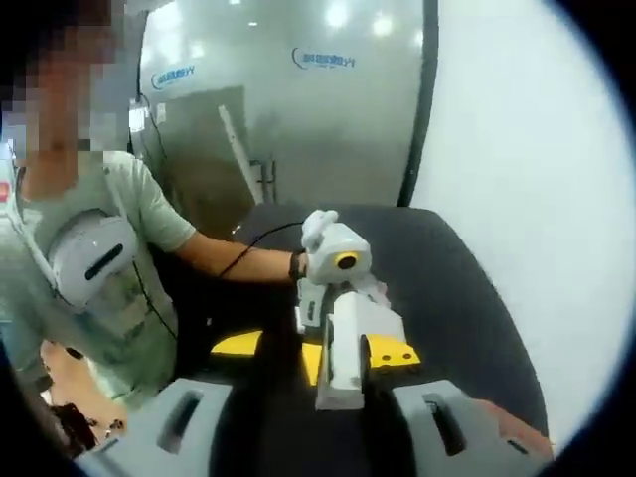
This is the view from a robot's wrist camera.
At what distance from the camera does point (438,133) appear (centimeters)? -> ~64.7 cm
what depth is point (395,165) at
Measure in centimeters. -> ~86.9 cm
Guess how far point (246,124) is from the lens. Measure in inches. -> ~29.5 in
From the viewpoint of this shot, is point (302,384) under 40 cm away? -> yes
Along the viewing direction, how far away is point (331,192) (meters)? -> ~0.962 m
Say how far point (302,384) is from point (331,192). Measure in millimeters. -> ~830 mm
